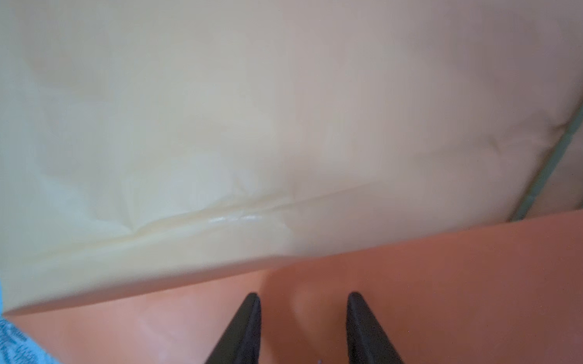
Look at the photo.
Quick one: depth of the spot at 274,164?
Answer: I'd say 10.9 centimetres.
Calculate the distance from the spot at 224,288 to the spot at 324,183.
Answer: 5.5 centimetres or so.
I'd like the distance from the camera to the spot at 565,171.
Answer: Around 9.2 centimetres.
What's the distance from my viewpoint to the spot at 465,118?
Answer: I'd estimate 9.7 centimetres.
